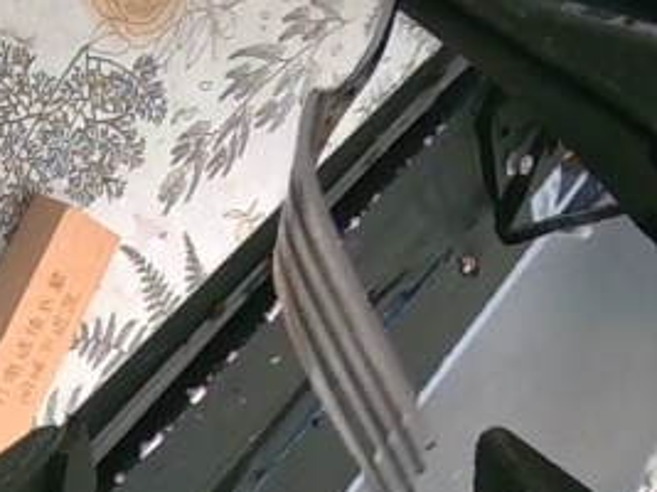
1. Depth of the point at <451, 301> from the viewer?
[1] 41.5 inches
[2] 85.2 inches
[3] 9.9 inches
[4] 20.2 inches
[4] 20.2 inches
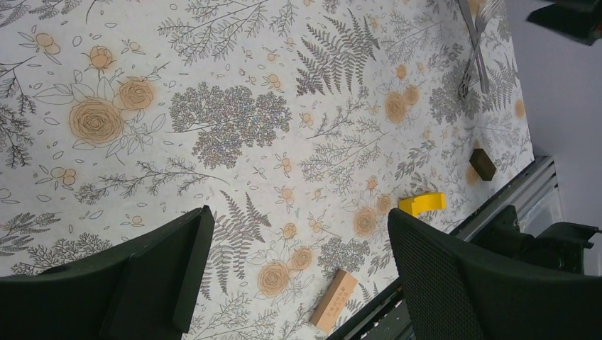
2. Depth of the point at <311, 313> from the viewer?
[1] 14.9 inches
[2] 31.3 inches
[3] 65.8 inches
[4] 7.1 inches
[1] 14.9 inches
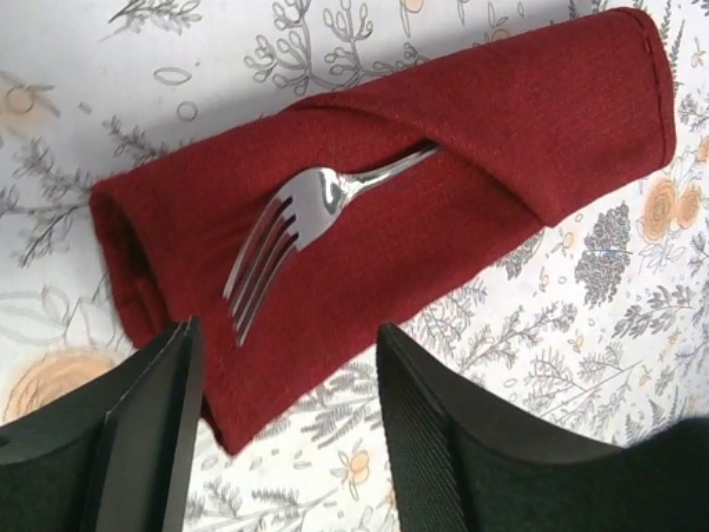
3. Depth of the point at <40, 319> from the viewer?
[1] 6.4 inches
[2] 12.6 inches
[1] 6.4 inches
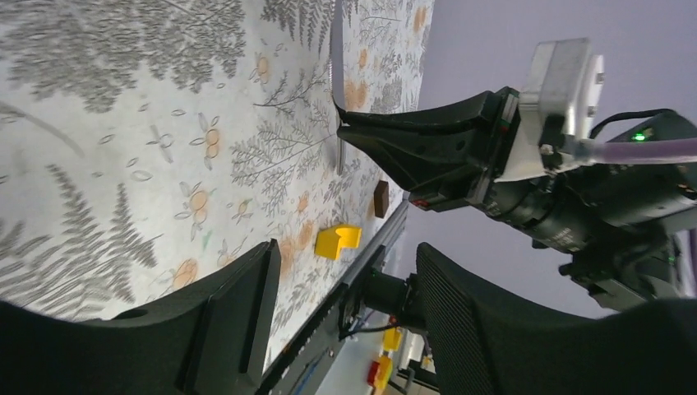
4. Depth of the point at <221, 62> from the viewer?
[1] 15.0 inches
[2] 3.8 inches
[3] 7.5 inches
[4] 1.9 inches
[3] 7.5 inches
